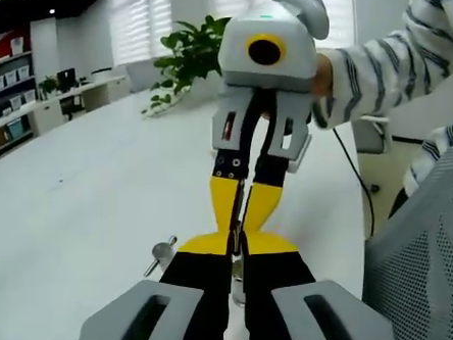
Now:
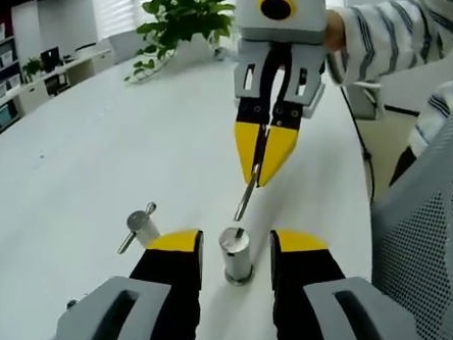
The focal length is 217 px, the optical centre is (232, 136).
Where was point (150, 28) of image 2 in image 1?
[167, 63]
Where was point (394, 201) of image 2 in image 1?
[385, 238]
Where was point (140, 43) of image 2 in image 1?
[157, 76]
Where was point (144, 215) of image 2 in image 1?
[167, 246]
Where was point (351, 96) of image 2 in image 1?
[357, 132]
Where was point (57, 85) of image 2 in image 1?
[72, 106]
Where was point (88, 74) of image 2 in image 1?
[103, 100]
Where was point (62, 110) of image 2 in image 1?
[78, 134]
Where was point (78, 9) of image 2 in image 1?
[95, 32]
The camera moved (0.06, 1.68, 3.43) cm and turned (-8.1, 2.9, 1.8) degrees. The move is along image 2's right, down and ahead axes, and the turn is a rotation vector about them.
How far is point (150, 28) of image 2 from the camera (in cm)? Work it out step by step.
Match in image 1: (167, 63)
Lens distortion: too large to triangulate
Depth by eye ≈ 70.7 cm
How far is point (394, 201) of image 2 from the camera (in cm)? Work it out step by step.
Match in image 1: (385, 238)
Lens distortion: too large to triangulate
Depth by eye ≈ 17.6 cm
